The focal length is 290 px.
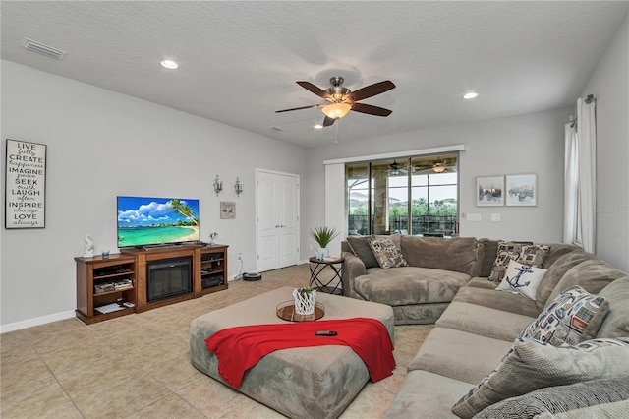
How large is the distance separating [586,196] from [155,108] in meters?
5.47

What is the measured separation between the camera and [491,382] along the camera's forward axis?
2.93ft

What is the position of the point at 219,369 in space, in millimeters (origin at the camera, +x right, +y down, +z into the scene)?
(-666, 1122, 2059)

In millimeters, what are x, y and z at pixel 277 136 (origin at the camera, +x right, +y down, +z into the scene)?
(-773, -1535, 6145)

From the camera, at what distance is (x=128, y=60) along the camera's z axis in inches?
120

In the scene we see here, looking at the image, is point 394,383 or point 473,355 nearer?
point 473,355

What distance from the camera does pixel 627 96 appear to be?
2.23 metres

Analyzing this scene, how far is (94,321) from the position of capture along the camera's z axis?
330 centimetres

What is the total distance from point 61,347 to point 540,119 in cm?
682

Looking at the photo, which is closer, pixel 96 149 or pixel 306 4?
pixel 306 4

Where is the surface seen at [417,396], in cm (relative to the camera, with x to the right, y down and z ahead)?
(45, 82, 128)

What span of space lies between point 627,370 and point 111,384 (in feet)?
9.30

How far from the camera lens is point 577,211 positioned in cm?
375

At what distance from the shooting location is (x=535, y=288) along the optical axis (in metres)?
2.73

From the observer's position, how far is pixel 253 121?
5.15 m

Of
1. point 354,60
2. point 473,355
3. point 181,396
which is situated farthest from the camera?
point 354,60

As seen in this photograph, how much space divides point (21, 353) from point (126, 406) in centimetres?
154

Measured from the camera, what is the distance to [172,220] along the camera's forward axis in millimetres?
4371

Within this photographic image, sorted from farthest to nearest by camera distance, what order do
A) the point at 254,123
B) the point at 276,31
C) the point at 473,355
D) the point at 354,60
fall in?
the point at 254,123 > the point at 354,60 > the point at 276,31 > the point at 473,355

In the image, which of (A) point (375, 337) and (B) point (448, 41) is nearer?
(A) point (375, 337)

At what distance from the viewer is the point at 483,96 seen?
4051 millimetres

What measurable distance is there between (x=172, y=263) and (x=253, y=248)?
1.98 m

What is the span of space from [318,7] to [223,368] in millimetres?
2740
